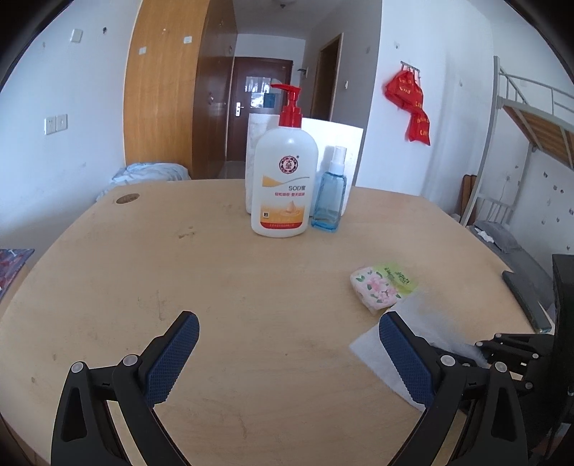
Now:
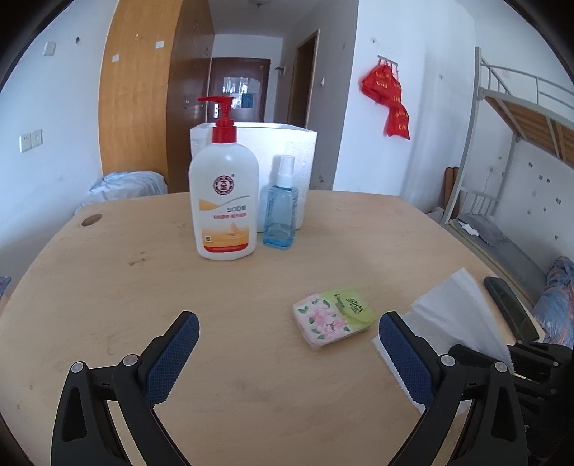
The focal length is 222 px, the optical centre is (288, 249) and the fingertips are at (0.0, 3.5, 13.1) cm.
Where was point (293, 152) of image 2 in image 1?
[342, 144]
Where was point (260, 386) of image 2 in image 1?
[326, 345]
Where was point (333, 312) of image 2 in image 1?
[386, 281]
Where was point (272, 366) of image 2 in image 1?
[336, 328]
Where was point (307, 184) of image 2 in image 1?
[352, 175]
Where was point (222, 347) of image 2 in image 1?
[285, 311]
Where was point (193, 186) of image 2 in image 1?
[256, 165]
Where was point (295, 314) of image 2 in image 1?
[353, 283]
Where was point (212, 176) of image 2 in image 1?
[278, 155]
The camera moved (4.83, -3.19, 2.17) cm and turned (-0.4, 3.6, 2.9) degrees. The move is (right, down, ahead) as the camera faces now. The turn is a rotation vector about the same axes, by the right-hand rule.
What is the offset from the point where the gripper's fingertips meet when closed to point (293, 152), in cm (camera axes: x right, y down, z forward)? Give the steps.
In image 1: (342, 144)
Lens distortion: too large to triangulate
Estimated depth: about 28.4 cm
Right of the camera: about 0.7 cm
Down from the camera: about -13.4 cm
Offset = (right, down, depth) - fingertips = (0.7, -13.4, 28.4) - (0.0, 3.5, 13.1) = (0.7, -16.9, 15.3) cm
Between the fingers? no
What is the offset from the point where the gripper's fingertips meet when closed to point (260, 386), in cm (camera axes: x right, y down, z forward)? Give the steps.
In image 1: (326, 345)
Lens distortion: too large to triangulate
Estimated depth: about 15.2 cm
Right of the camera: about -2.2 cm
Down from the camera: about 11.0 cm
Offset = (right, down, depth) - fingertips = (-2.2, 11.0, 15.2) - (0.0, 3.5, 13.1) = (-2.2, 7.5, 2.1) cm
Between the fingers? no
